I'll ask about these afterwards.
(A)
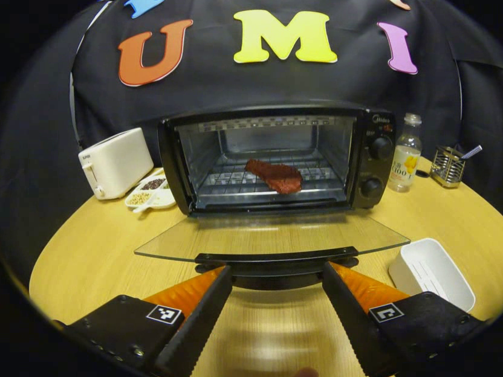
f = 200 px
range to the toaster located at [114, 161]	39.8 cm.
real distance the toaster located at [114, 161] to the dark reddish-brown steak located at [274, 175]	40.3 cm.
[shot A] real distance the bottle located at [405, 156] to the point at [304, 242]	27.3 cm.
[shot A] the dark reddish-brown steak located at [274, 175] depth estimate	30.6 cm.
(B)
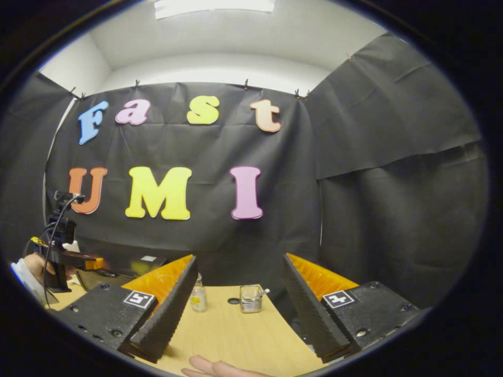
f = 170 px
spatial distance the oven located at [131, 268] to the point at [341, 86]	140.9 cm.
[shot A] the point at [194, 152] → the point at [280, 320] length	30.1 cm.
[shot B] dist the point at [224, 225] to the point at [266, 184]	33.7 cm.
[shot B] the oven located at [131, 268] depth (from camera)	39.7 cm.
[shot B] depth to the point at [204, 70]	110.2 cm.
